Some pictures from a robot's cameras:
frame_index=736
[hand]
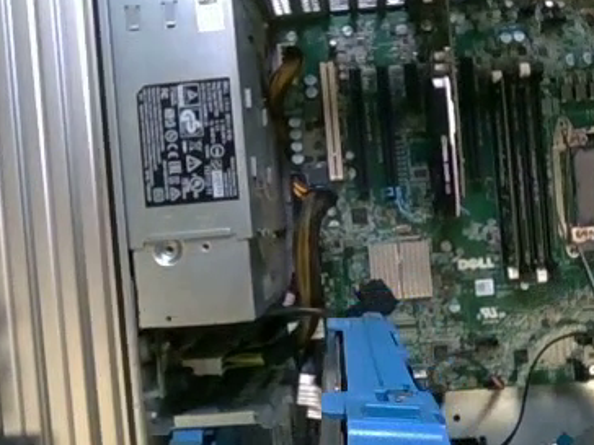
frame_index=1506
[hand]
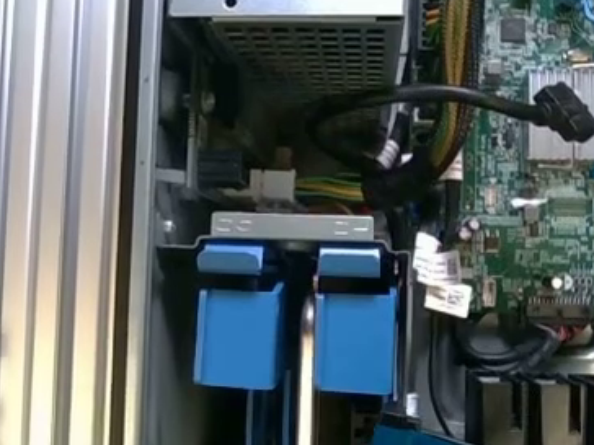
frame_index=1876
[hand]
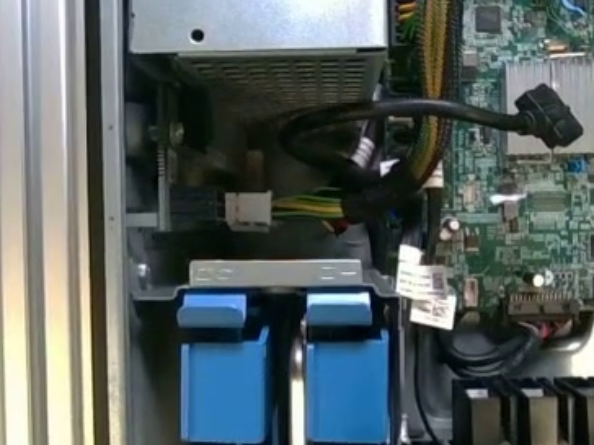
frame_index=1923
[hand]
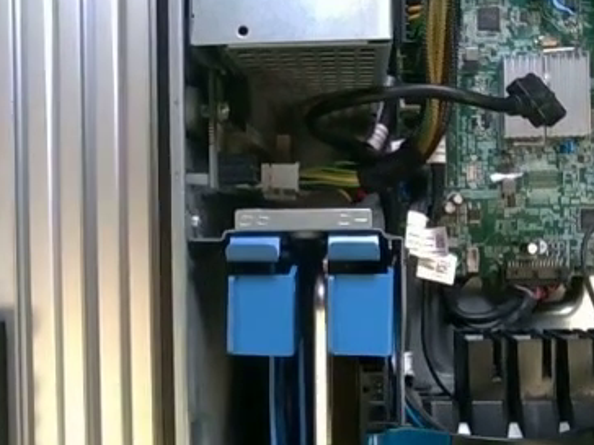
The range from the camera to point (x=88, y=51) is 38.4 centimetres.
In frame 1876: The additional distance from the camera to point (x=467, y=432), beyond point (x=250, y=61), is 6.2 centimetres.
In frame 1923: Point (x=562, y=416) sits 26.0 centimetres from the camera.
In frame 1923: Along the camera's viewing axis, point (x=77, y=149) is 38.3 centimetres out.
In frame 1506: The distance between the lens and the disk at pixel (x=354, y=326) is 17.1 centimetres.
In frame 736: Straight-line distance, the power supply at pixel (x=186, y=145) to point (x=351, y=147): 17.0 centimetres.
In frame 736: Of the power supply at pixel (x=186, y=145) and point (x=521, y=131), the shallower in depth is the power supply at pixel (x=186, y=145).
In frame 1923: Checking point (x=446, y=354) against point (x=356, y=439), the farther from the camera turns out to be point (x=446, y=354).
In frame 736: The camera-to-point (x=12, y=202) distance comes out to 53.0 centimetres.
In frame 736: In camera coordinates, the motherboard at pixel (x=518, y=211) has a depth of 46.3 centimetres.
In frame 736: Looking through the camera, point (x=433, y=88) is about 41.2 centimetres away.
